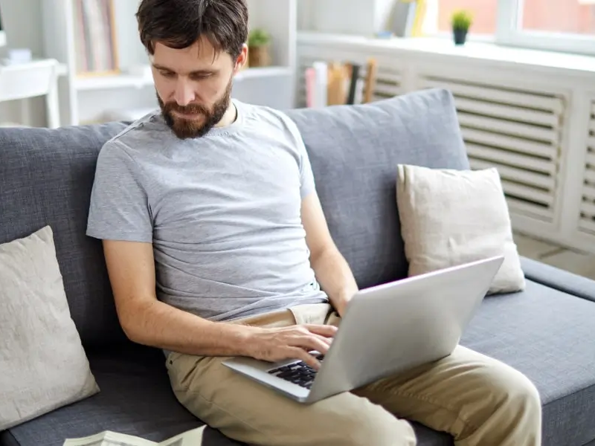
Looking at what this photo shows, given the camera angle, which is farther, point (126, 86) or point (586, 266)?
point (126, 86)

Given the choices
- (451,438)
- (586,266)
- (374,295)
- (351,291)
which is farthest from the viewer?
(586,266)

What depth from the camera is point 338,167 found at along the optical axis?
77.3 inches

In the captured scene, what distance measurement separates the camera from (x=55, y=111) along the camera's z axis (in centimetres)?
349

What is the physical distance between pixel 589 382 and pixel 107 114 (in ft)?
9.78

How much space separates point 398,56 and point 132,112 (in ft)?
4.24

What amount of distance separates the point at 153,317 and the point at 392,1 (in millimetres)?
3233

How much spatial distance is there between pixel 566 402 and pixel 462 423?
0.88 ft

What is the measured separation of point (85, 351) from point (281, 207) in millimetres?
503

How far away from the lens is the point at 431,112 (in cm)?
221

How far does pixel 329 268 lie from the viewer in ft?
5.83

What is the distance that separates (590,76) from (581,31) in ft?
1.87

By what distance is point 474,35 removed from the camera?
4101 mm

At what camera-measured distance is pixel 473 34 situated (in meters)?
4.12

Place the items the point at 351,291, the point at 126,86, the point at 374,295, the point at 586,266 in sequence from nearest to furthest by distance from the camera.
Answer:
the point at 374,295 < the point at 351,291 < the point at 586,266 < the point at 126,86

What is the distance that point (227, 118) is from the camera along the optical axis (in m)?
1.71

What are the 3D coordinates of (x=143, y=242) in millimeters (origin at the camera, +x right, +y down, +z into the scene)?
(-291, 37, 1532)

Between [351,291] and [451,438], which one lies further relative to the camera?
[351,291]

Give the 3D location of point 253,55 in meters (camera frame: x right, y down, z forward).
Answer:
(-0.23, -0.89, 4.33)

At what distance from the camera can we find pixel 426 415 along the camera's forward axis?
1.49 m

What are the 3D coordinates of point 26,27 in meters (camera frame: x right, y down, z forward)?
(-1.30, -0.94, 3.86)

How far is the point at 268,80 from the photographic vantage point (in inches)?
172
